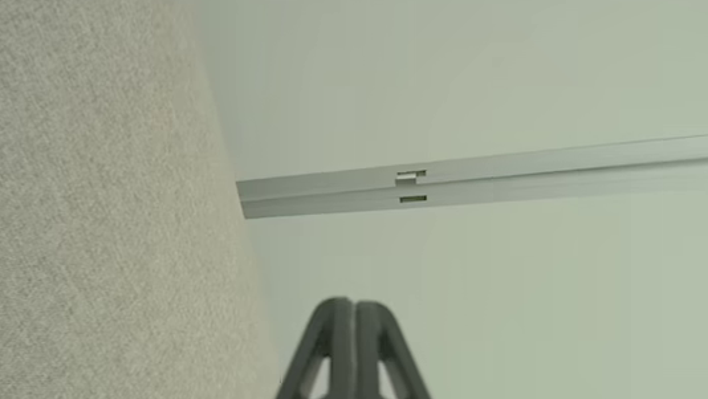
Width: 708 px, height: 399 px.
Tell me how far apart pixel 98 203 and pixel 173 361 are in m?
0.089

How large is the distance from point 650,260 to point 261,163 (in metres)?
0.480

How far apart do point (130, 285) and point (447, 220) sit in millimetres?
570

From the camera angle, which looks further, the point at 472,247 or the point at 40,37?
the point at 472,247

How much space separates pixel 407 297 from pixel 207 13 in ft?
1.387

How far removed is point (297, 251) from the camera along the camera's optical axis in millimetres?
836

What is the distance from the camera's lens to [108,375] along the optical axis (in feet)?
0.778

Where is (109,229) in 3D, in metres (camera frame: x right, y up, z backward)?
(-0.096, -0.012, -0.250)

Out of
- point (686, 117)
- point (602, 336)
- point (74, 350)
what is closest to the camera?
point (74, 350)

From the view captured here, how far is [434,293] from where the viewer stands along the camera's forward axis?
84.5 centimetres

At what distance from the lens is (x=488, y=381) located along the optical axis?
35.27 inches

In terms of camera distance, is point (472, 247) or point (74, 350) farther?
point (472, 247)

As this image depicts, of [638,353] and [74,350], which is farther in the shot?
[638,353]

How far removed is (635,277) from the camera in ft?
2.623

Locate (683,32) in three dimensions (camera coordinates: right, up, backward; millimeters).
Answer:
(320, 161, -663)

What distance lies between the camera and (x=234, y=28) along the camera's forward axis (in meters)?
0.710

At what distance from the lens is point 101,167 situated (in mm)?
250

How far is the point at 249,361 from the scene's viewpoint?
40.0cm

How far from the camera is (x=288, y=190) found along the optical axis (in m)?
0.799

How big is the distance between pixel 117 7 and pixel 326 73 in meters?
0.459

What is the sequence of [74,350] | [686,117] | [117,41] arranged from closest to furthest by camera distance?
[74,350], [117,41], [686,117]

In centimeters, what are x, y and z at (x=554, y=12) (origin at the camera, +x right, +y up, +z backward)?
(19.7, 18.2, -67.2)

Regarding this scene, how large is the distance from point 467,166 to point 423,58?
13.2 cm
